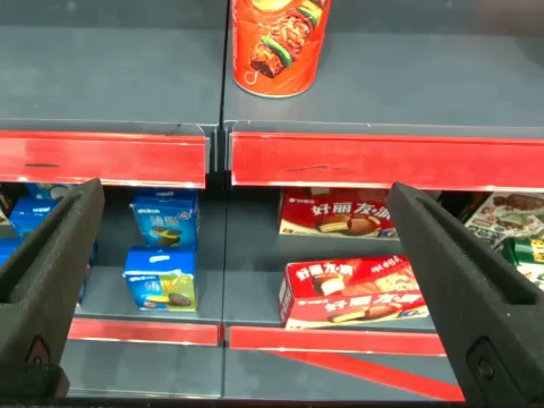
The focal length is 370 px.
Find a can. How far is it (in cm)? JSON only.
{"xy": [280, 26], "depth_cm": 23.2}
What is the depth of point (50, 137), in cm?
26.4
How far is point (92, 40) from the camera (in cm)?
33.0
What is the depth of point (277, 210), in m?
0.639
